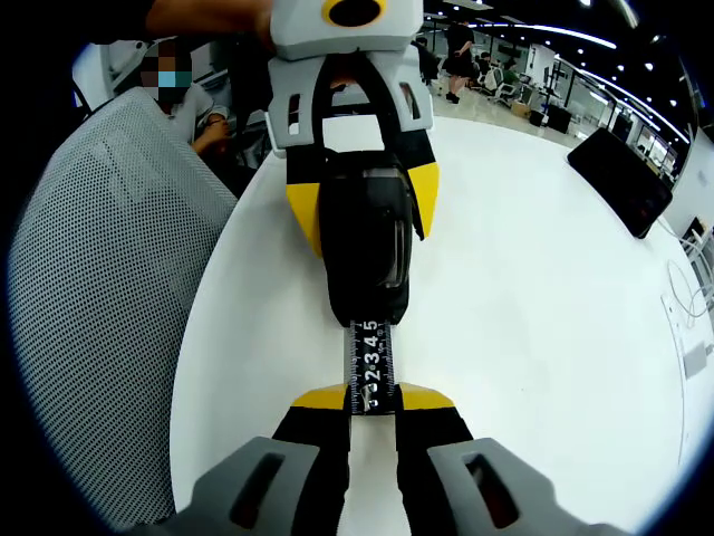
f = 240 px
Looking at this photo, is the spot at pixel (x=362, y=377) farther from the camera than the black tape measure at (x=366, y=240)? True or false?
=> True.
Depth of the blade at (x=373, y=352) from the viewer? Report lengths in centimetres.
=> Roughly 12.8 centimetres.
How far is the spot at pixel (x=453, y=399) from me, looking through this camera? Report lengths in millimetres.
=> Roughly 117 millimetres.
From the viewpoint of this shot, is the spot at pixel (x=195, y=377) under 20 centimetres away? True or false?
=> True.
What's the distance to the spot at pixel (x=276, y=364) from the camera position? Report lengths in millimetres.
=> Roughly 133 millimetres.
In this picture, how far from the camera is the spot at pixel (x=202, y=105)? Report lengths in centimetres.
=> Roughly 63.6 centimetres.
